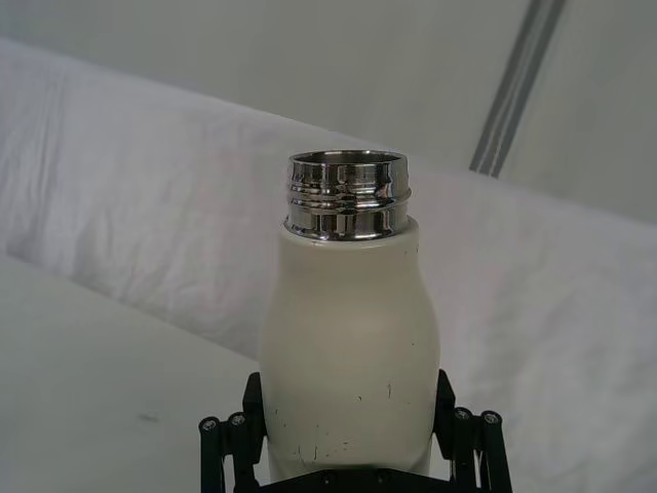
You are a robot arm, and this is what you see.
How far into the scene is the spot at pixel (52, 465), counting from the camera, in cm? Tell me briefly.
Estimated at 31.0 centimetres.
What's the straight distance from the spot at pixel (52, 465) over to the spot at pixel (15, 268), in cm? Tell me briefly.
Estimated: 39.0 centimetres.
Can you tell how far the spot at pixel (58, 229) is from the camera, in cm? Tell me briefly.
Maybe 66.0 centimetres.
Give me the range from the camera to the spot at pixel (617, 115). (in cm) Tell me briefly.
Looks like 64.8 centimetres.
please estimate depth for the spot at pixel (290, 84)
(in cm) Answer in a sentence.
The depth is 79.3 centimetres.
